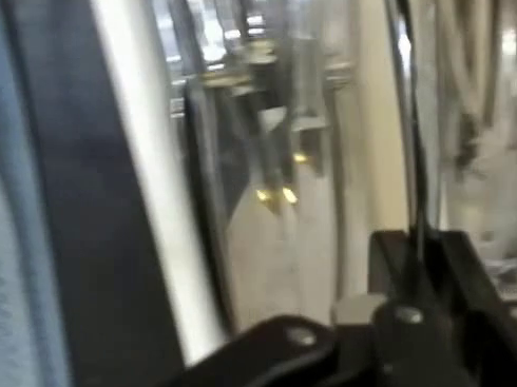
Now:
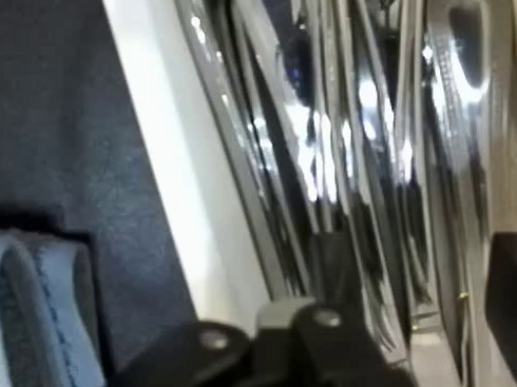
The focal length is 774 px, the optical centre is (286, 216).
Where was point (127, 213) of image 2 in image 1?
out of view
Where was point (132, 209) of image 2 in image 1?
out of view
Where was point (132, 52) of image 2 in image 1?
out of view
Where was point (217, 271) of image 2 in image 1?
out of view
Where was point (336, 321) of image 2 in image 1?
on the gripper
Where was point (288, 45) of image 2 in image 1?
out of view
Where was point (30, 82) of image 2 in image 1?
out of view
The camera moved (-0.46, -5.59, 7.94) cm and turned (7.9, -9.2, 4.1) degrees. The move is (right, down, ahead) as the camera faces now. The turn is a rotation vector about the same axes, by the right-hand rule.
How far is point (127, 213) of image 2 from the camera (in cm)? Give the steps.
In image 1: out of view, so can't triangulate
Estimated depth: about 21.1 cm
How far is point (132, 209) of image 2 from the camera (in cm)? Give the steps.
In image 1: out of view, so can't triangulate
Estimated depth: about 21.0 cm
